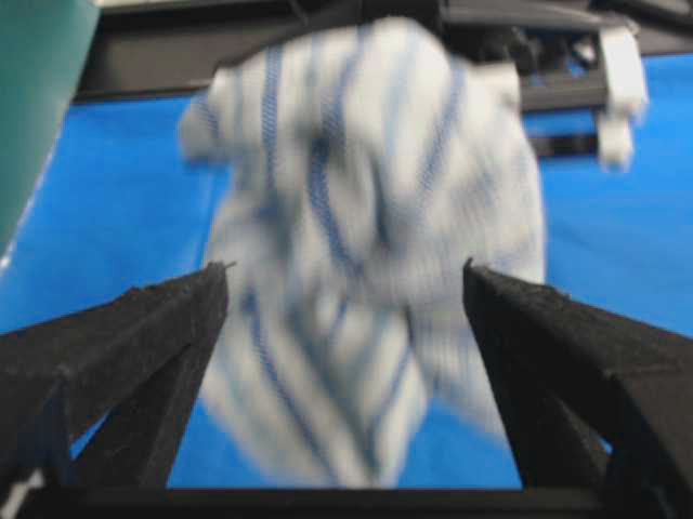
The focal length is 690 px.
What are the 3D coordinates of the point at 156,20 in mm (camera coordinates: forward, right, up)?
(805, -209, 276)

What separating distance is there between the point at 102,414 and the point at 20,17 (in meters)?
0.67

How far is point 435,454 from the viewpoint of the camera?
43.2 cm

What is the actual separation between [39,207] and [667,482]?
0.62 m

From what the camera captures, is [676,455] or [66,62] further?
[66,62]

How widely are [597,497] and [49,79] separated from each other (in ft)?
2.32

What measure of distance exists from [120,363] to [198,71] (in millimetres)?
664

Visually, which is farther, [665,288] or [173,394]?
[665,288]

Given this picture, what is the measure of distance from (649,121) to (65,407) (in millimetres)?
599

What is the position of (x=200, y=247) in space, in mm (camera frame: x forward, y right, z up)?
(566, -110, 6)

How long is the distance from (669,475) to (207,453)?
399mm

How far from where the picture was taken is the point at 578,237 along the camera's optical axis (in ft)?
1.71

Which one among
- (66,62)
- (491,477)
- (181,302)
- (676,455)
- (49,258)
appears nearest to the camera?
(676,455)

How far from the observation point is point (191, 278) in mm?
146

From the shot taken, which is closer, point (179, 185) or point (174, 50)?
point (179, 185)

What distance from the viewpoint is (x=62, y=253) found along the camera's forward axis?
22.82 inches

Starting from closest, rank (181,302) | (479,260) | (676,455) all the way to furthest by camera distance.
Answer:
(676,455), (181,302), (479,260)

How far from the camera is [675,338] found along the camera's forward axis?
108 mm

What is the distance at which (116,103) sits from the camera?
0.70 meters

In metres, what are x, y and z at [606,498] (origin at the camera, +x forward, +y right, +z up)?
(0.094, 0.037, -0.034)

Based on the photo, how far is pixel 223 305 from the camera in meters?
0.16

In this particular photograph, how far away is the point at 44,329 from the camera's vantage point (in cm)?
11.1

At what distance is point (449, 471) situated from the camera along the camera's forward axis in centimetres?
42.4
